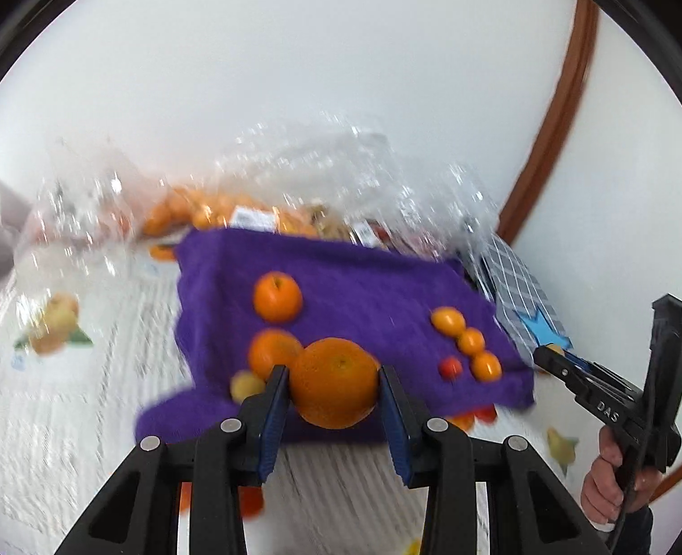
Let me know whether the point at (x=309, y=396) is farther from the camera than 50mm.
Yes
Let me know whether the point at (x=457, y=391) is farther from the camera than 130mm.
Yes
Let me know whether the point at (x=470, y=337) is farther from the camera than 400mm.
No
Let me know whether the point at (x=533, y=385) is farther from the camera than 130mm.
Yes
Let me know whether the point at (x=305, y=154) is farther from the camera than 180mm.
Yes
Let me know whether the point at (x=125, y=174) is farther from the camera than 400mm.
No
